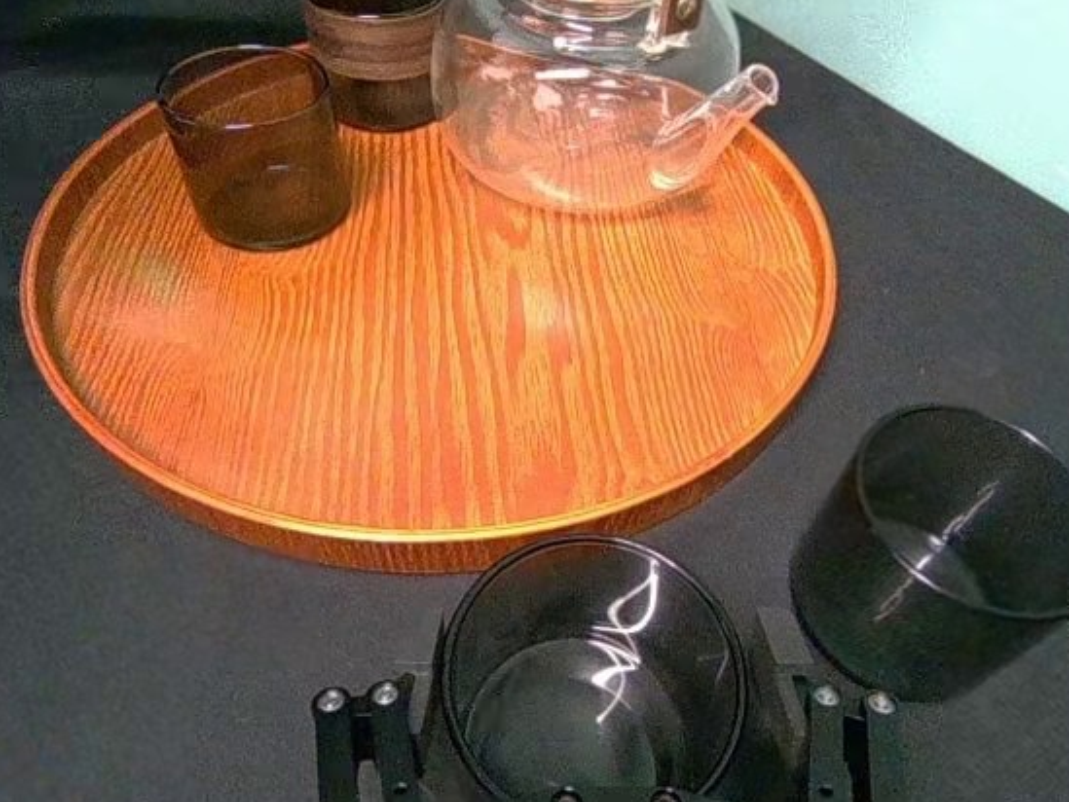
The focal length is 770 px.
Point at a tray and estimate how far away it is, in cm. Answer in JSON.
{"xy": [491, 351], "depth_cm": 29.4}
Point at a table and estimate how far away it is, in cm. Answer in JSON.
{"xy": [1038, 310], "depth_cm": 33.6}
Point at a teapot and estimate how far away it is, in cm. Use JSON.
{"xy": [579, 100], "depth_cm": 31.1}
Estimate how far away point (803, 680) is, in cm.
15.8
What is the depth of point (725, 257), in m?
0.340
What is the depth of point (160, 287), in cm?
30.5
